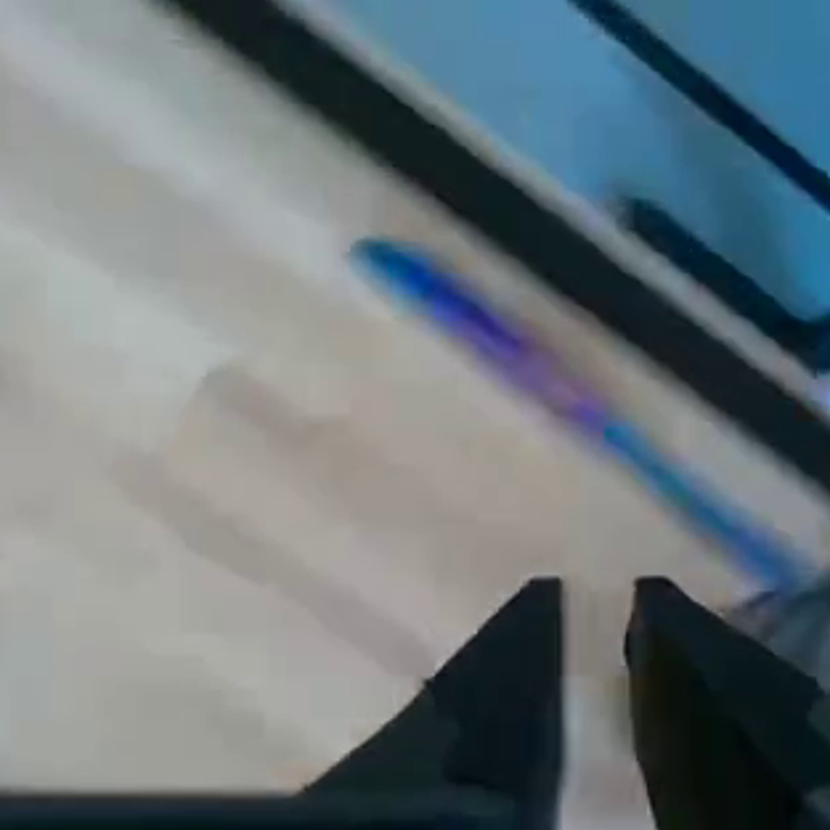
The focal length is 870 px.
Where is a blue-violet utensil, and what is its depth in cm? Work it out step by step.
Pixel: (560, 399)
Opposite edges: (367, 239), (797, 580)
Span in pixels = sqrt((797 - 367)**2 + (580 - 239)**2) = 549 px
True span ~ 20.4 cm
Distance from the camera = focal length * true span / span in pixels = 870 * 20.4 / 549 = 32.3 cm
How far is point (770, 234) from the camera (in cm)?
148.5
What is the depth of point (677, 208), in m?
1.433
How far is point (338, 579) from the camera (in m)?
0.271
